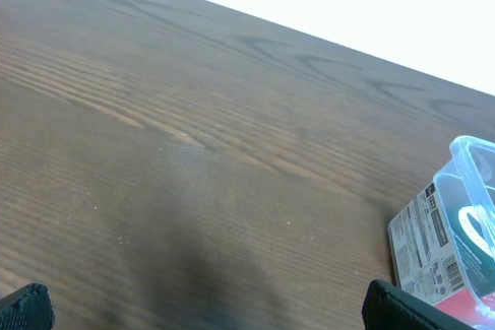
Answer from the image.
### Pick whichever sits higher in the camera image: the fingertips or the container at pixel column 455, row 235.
The container at pixel column 455, row 235 is higher in the camera image.

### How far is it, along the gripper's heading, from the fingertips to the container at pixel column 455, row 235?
About 10.4 cm along the axis.

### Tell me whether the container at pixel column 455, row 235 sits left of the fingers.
No

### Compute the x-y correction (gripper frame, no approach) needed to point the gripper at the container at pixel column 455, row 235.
The gripper should go 16.6 cm to the right and 5.0 cm down.

